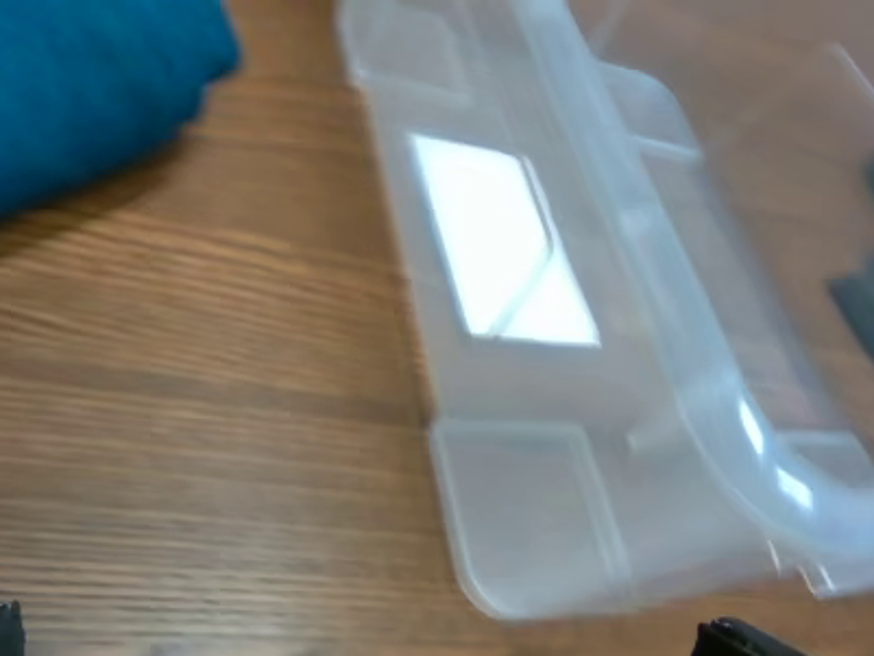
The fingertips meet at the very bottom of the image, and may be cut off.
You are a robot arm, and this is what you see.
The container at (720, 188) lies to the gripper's right.
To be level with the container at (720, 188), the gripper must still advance 377 millimeters.
